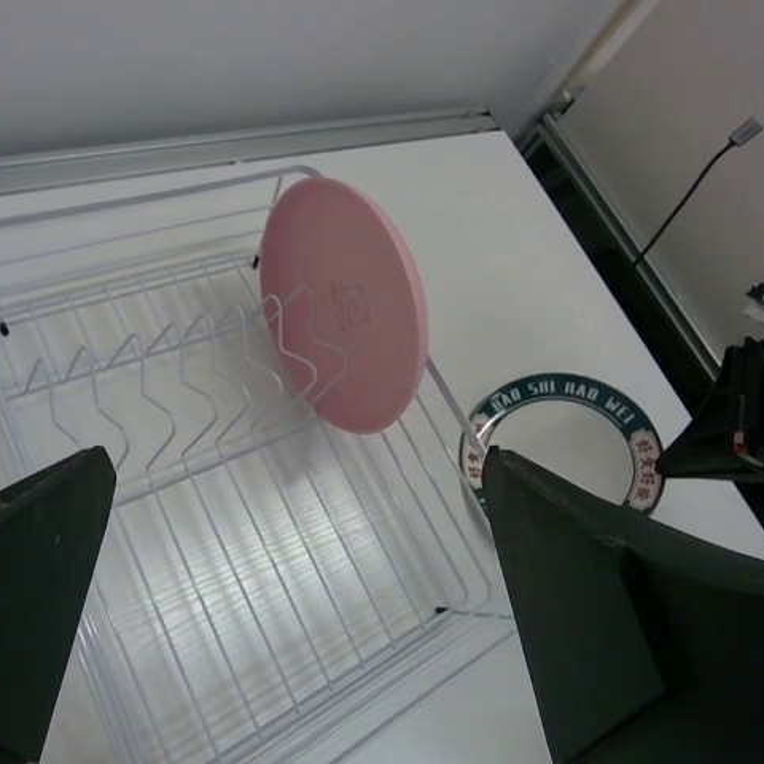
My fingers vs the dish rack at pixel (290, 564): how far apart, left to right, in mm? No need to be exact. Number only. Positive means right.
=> -18
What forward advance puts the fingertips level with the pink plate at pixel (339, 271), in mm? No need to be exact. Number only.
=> 290
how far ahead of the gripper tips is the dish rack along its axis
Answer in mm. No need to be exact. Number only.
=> 129
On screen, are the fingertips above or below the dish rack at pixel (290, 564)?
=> above
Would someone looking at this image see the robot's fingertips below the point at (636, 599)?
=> no
